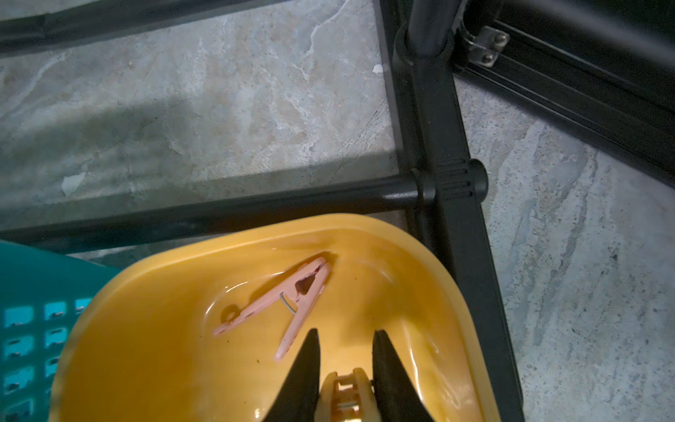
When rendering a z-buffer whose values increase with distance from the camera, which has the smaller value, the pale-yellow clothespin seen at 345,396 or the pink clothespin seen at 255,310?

The pale-yellow clothespin

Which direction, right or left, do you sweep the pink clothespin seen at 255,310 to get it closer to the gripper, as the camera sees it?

Right

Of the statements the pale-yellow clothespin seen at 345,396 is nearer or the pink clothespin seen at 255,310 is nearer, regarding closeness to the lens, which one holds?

The pale-yellow clothespin is nearer

